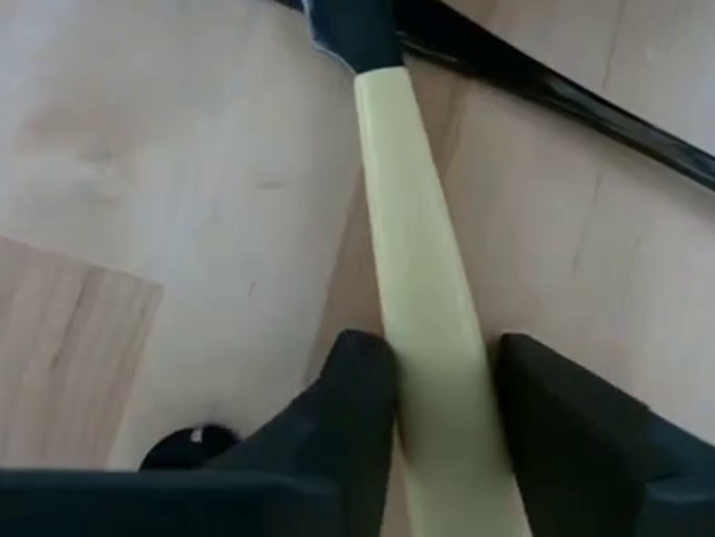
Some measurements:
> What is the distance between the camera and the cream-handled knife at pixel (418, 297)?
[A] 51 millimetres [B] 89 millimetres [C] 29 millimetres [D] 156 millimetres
B
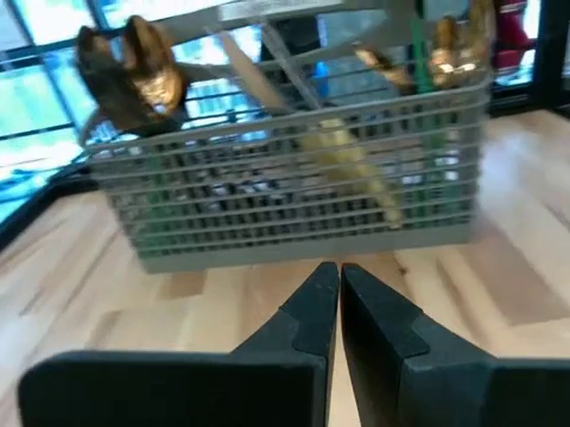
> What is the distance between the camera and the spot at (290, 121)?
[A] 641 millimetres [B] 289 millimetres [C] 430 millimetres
B
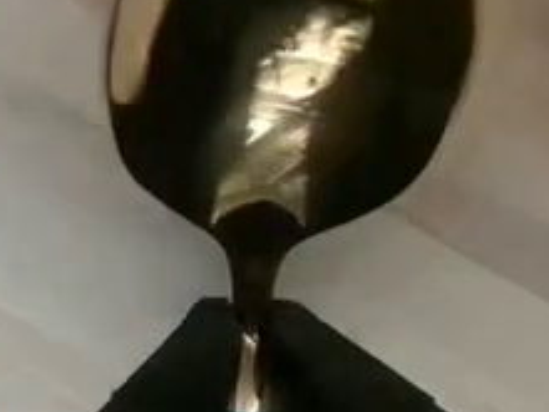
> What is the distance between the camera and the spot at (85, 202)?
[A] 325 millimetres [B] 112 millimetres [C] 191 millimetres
B
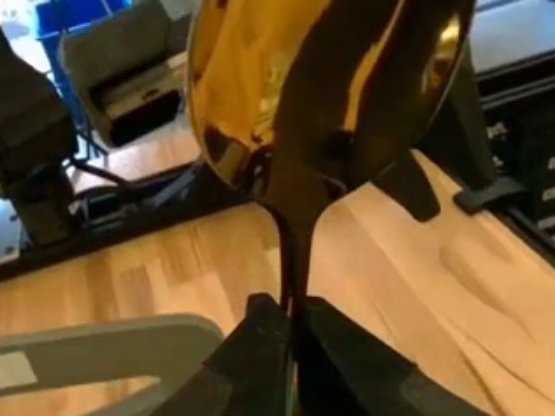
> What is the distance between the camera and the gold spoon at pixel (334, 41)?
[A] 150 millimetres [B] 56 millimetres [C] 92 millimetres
C
